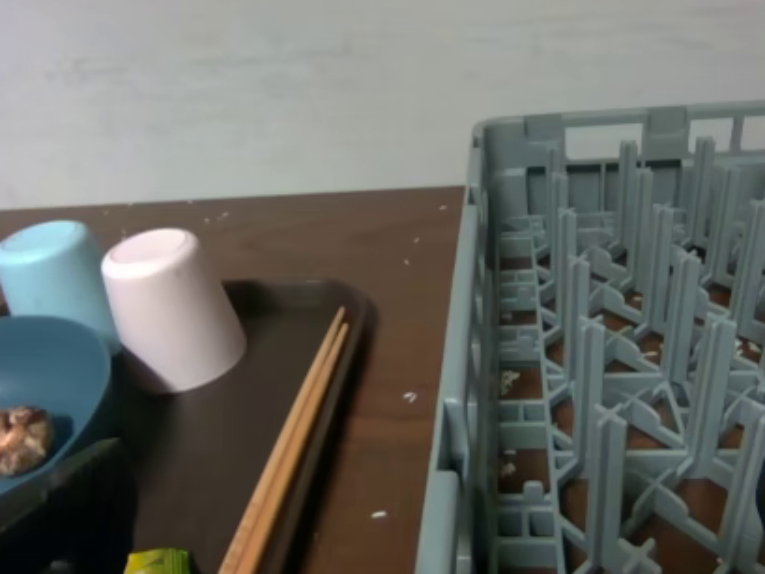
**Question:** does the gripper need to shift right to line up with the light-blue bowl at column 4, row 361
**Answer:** No.

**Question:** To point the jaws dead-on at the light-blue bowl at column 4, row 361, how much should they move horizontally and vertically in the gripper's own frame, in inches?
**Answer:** 10.8 in left, 5.3 in down.

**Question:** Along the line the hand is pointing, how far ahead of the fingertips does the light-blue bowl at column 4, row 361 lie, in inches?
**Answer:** Approximately 9.4 in.

